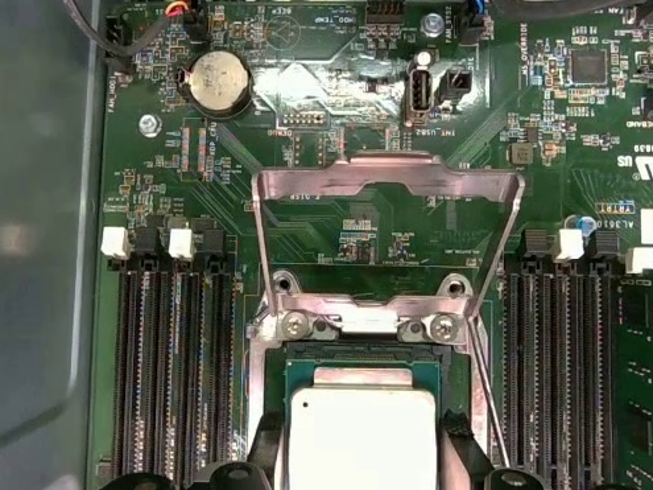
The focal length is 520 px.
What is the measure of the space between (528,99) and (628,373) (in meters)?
0.090

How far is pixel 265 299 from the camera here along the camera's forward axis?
0.169 metres

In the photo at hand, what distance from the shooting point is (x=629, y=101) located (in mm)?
173

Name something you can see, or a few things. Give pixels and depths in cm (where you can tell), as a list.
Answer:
- cpu (363,456): 14.7 cm
- cover (387,180)

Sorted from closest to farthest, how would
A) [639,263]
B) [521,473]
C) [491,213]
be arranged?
[521,473]
[639,263]
[491,213]

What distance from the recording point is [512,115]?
0.567 ft

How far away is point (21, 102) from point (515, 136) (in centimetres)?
14.7

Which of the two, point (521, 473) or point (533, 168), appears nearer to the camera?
point (521, 473)

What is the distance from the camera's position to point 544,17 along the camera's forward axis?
16.5 centimetres

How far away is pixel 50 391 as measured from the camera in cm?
15.1

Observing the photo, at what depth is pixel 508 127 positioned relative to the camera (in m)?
0.173

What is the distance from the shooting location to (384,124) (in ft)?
0.568

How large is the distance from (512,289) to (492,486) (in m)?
0.076

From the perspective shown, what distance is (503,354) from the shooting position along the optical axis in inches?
6.60

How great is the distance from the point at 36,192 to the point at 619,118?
0.595ft

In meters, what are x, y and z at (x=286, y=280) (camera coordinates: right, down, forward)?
(-0.013, 0.011, 0.171)

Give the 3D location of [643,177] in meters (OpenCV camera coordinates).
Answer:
(0.103, -0.022, 0.171)
